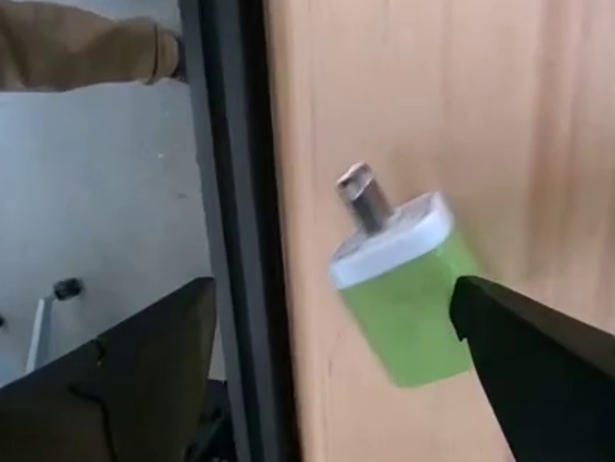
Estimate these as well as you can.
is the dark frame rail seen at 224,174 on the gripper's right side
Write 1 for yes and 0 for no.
0

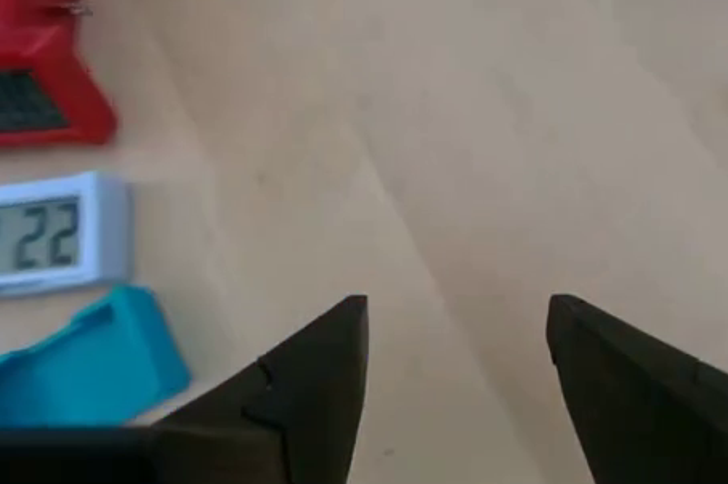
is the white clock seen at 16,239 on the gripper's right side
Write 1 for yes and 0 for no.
0

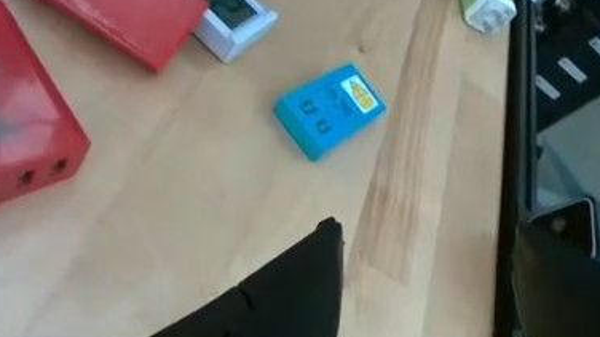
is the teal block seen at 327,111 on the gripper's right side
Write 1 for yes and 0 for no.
0

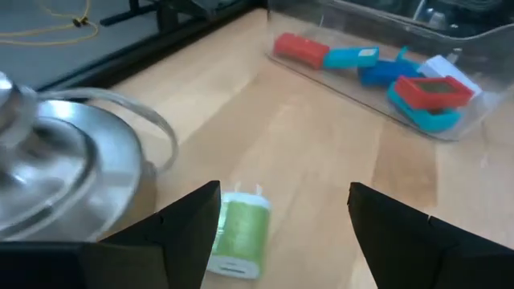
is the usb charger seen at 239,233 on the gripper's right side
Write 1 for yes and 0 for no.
0

